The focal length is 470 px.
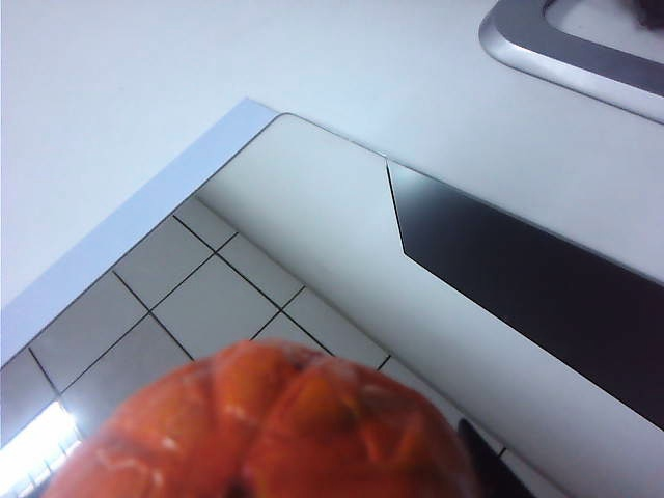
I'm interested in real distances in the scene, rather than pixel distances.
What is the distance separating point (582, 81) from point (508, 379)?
12.3 cm

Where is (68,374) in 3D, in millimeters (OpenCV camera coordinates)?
(-89, 42, 157)

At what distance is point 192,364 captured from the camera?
0.147 metres

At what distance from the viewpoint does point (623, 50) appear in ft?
0.610

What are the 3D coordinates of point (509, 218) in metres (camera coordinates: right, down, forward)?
(0.057, -0.010, 0.157)

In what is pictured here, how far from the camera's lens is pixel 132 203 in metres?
0.199

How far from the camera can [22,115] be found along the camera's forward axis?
255 millimetres

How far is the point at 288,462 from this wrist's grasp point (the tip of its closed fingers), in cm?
2.9

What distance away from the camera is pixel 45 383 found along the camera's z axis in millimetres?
157

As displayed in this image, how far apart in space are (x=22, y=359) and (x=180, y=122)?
11.9 centimetres

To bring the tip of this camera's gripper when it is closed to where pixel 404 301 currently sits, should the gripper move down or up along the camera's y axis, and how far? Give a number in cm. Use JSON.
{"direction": "up", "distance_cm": 2.0}

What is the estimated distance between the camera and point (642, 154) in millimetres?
161

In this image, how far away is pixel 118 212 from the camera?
0.197 meters

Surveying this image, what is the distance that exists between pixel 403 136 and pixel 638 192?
0.275 ft

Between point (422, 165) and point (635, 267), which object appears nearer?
point (635, 267)

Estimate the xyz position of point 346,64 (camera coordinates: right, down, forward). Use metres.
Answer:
(0.004, -0.086, 0.222)

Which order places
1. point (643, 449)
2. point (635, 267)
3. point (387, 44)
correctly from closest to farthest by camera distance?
point (643, 449) → point (635, 267) → point (387, 44)

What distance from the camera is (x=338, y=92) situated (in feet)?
0.696

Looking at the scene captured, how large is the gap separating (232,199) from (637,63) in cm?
16.1

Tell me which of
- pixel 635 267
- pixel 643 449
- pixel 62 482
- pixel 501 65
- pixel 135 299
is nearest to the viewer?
pixel 62 482

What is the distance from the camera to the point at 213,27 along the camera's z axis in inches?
10.48

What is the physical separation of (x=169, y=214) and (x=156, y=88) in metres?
0.090

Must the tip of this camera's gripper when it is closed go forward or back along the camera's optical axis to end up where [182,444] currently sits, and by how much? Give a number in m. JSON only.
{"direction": "back", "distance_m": 0.024}

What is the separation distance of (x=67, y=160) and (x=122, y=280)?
88 millimetres

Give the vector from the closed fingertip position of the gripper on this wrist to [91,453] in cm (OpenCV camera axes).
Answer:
(-3.5, -0.1, -1.2)

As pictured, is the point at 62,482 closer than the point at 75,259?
Yes

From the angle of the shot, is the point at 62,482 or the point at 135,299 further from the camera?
the point at 135,299
